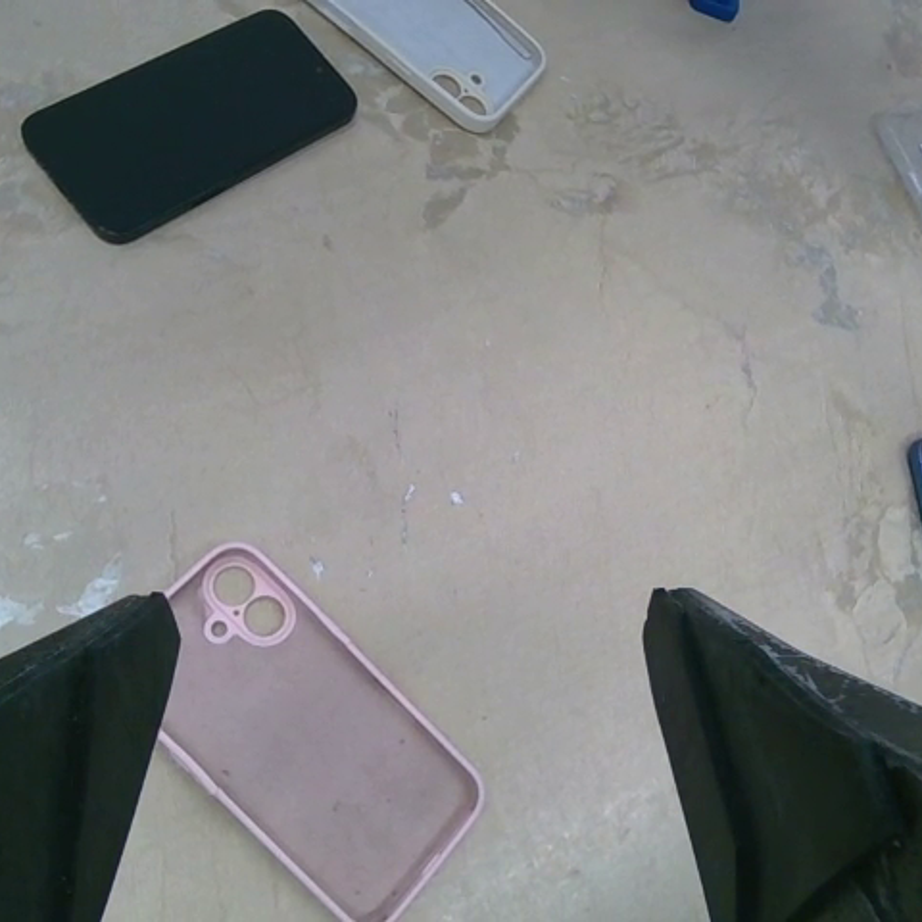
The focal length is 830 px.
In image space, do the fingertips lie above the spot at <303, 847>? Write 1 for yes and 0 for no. 1
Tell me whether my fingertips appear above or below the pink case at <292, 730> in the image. above
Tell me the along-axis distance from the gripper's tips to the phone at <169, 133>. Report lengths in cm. 28.7cm
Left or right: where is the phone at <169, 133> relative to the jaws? left
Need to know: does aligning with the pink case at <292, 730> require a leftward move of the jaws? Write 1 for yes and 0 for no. 1
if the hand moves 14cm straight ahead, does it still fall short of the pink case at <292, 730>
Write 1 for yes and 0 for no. 0
